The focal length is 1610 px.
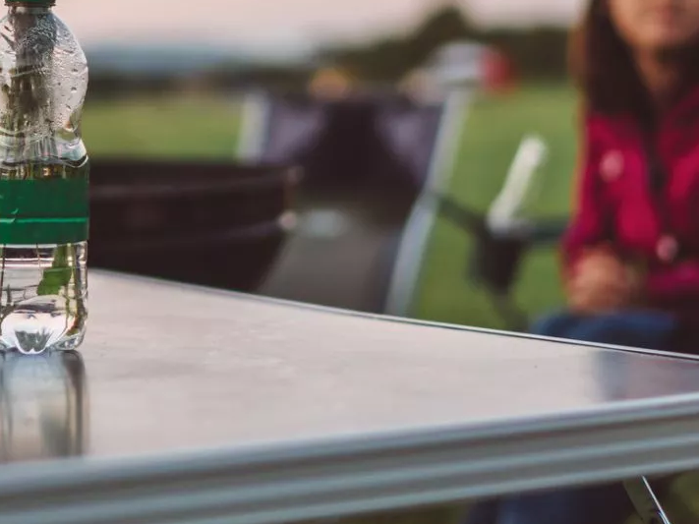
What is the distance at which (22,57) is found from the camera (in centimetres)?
127

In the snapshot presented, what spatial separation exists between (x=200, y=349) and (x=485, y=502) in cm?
201

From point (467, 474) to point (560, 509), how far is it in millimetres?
2139

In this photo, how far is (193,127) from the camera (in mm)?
13035

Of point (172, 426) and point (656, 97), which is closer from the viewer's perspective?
point (172, 426)

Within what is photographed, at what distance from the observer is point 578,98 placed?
3.60 meters

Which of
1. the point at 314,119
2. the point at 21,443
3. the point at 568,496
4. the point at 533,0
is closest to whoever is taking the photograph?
the point at 21,443

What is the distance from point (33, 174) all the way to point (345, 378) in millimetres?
300

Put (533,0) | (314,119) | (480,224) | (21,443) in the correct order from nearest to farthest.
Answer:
1. (21,443)
2. (480,224)
3. (314,119)
4. (533,0)

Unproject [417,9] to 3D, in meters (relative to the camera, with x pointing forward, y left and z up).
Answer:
(10.01, -0.42, 1.57)

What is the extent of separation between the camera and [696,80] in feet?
11.0

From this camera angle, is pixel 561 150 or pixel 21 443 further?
pixel 561 150

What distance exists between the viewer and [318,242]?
518 centimetres

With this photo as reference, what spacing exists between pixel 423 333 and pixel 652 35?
211 cm

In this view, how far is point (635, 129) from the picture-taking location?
3430 mm

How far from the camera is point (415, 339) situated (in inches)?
52.9

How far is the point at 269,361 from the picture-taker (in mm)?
1218

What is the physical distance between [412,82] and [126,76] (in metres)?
3.93

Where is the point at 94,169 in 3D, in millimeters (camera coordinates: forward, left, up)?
(3070, 489, 177)

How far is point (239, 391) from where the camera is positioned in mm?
1082

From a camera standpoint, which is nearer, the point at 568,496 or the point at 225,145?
the point at 568,496

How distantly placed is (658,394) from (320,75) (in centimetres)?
706

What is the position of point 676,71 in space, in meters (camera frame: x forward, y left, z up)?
(3.37, -0.67, 0.39)
